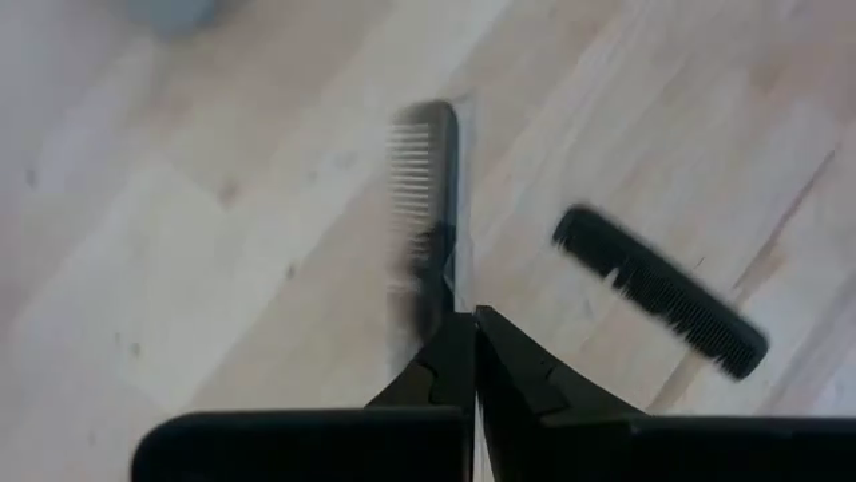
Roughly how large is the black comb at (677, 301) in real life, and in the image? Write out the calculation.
Real span ≈ 12.9 cm
Edges: (564, 217), (759, 363)
Span in the image = √((759 − 564)² + (363 − 217)²) = 244 px
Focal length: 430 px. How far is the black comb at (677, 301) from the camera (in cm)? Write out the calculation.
Distance = focal length × real span ÷ span in the image = 430 × 12.9 ÷ 244 = 22.7 cm
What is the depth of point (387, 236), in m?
0.22
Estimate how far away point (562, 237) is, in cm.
22.5
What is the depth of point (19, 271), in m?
0.21
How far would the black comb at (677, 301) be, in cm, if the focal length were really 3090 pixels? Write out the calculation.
Distance = focal length × real span ÷ span in the image = 3090 × 12.9 ÷ 244 = 163.4 cm
